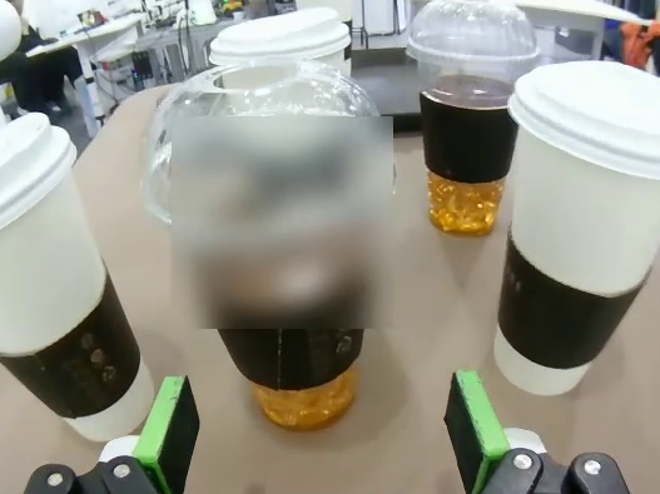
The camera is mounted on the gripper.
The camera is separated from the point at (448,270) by thirty-two centimetres.
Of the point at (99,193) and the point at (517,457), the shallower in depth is the point at (517,457).
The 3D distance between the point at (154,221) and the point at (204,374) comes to nineteen centimetres.
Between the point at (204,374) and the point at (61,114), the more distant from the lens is the point at (61,114).
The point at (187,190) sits thirteen centimetres from the camera.
